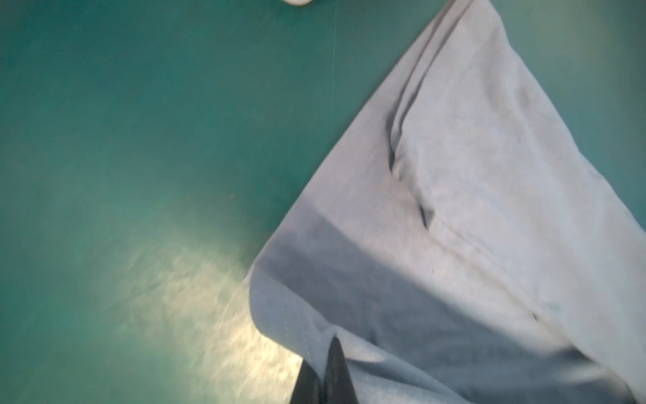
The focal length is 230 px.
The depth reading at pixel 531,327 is 0.197 m.
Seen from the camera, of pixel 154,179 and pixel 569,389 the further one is pixel 569,389.
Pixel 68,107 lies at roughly 0.127 m from the camera.
